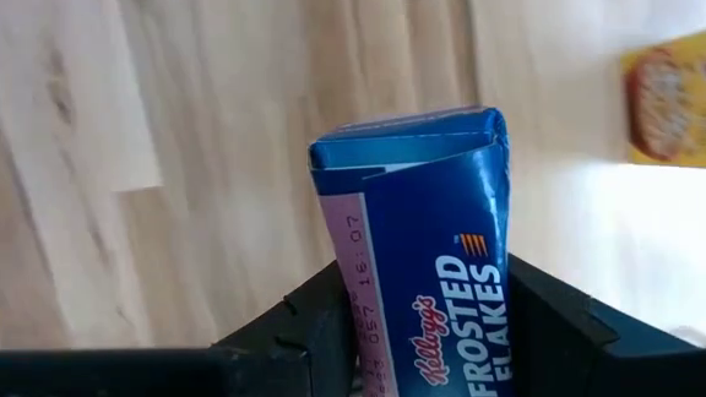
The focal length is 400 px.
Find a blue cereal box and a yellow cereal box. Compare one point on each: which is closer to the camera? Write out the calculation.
Blue cereal box: pixel (411, 172), depth ≈ 7.1 cm
Yellow cereal box: pixel (699, 79), depth ≈ 21.0 cm
Depths: 7.1 < 21.0
Answer: blue cereal box
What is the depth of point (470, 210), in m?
0.071
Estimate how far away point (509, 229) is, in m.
0.244
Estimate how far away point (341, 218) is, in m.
0.075
